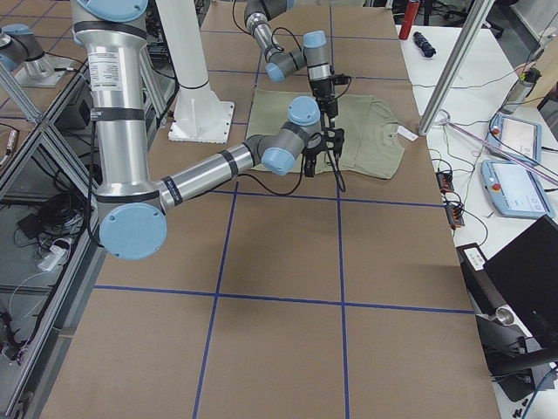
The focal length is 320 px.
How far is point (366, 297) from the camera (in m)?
1.021
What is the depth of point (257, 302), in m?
1.006
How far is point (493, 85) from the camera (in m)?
1.829
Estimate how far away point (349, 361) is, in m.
0.909
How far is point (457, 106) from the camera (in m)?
1.722
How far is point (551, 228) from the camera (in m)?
0.774
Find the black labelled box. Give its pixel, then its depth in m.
(486, 300), 1.065 m
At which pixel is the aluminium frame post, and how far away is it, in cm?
(478, 14), 102.1 cm
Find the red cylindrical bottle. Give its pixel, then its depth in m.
(411, 13), 1.977 m
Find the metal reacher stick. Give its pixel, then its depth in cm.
(497, 148), 150.1 cm
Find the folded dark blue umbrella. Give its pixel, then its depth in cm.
(420, 41), 203.9 cm
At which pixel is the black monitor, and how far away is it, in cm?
(525, 271), 86.5 cm
